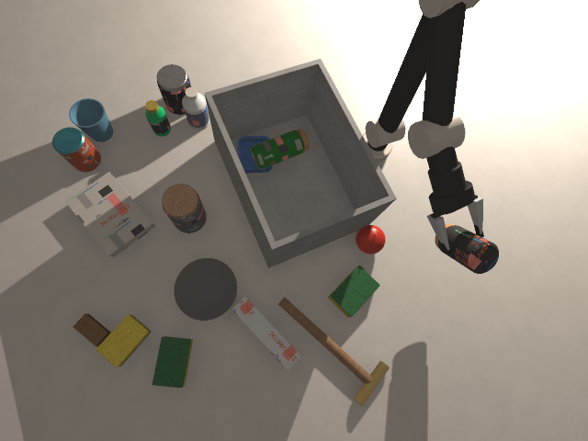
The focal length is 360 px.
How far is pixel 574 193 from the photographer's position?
1108 mm

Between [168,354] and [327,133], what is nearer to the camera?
[168,354]

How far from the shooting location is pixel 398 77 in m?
0.806

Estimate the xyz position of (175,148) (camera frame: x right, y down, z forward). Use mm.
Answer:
(-334, -204, 1017)

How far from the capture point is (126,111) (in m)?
1.036

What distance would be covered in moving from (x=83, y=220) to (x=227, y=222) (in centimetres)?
35.6

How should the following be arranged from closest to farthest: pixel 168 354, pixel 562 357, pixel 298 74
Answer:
pixel 168 354
pixel 298 74
pixel 562 357

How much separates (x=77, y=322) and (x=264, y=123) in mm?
693

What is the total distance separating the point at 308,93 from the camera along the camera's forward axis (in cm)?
98.6

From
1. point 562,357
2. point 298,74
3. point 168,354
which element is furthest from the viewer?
point 562,357

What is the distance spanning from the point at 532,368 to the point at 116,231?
1126mm

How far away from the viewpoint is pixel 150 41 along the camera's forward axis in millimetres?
1116

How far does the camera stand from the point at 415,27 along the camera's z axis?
1246 millimetres

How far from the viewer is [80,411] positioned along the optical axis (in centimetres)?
80.3

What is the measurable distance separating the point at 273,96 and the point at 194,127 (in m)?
0.255

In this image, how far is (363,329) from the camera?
3.017 ft

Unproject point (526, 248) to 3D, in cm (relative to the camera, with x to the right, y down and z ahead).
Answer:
(67.1, 8.1, 103.5)

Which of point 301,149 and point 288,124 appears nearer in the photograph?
point 301,149

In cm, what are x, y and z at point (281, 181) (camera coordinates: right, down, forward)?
(-3.5, -11.1, 101.6)

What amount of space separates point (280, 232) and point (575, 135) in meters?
1.028

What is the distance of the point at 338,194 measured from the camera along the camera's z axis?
1022 mm

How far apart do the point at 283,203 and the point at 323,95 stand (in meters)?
0.304

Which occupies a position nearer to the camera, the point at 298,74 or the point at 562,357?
the point at 298,74
